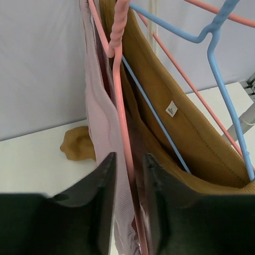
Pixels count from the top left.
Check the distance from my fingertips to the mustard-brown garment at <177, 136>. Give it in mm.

90 mm

